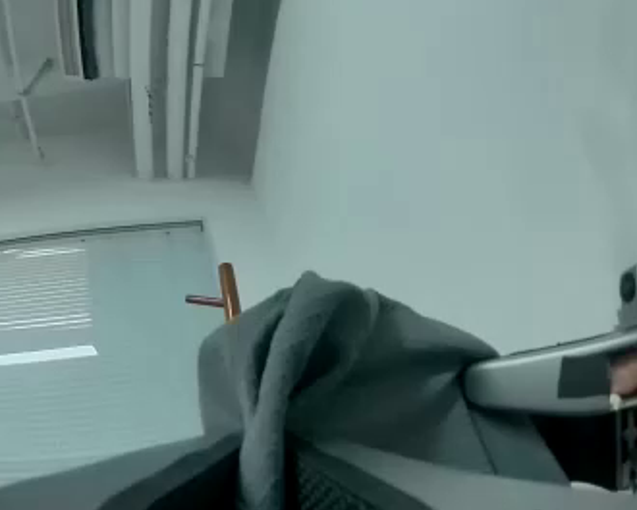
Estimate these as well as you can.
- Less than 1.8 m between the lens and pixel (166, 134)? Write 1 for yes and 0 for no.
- 1
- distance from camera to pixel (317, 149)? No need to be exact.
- The estimated depth of pixel (317, 149) from the camera is 1.00 m.
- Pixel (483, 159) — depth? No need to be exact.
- The depth of pixel (483, 159) is 0.49 m.
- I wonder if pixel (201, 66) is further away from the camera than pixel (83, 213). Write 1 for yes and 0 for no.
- 1
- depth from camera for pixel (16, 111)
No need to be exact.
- From the viewpoint of this photo, pixel (16, 111) is 1.00 m away.
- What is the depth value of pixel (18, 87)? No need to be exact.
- Pixel (18, 87) lies at roughly 0.93 m from the camera.
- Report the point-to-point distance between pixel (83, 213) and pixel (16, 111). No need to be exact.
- A straight line from pixel (83, 213) to pixel (16, 111) would be 0.95 m long.
